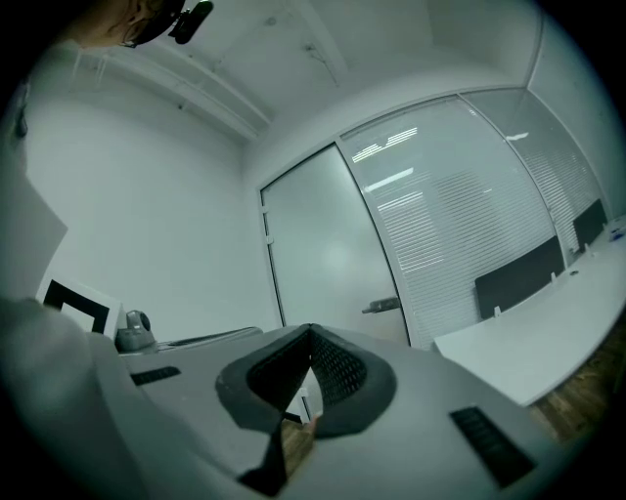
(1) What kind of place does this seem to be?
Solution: An indoor office with glass partitions
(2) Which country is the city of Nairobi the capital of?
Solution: Kenya
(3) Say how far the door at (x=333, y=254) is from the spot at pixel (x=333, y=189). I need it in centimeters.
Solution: 51.1
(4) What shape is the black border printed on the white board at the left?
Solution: A square
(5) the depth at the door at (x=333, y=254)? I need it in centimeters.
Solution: 105.3
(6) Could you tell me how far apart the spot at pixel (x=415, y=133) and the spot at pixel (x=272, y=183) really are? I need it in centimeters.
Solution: 138.8
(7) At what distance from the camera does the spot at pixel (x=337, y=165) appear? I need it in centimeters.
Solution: 111.0
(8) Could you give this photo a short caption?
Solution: Fisheye view of a white office room
